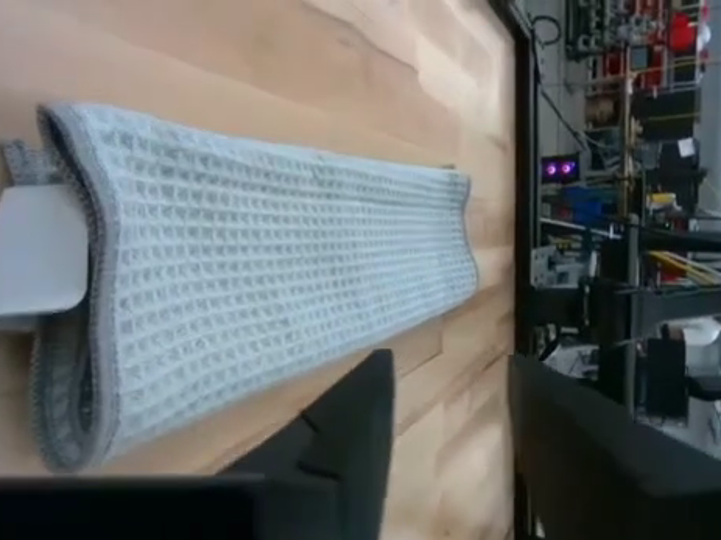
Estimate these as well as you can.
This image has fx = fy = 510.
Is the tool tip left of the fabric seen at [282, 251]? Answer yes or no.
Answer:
no
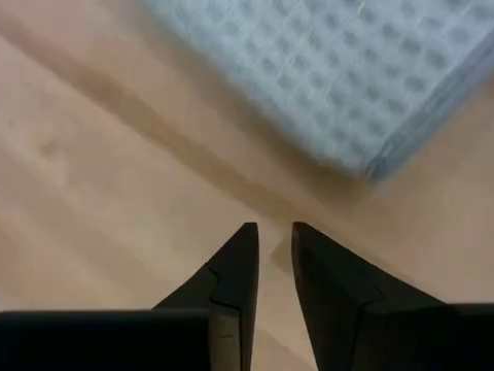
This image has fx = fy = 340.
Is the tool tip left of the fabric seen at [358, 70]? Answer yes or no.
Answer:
yes
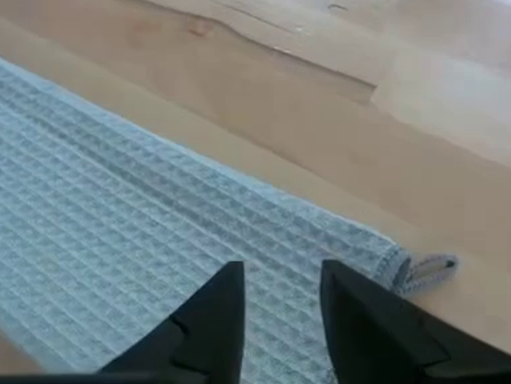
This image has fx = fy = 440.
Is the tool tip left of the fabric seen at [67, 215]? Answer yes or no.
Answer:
no
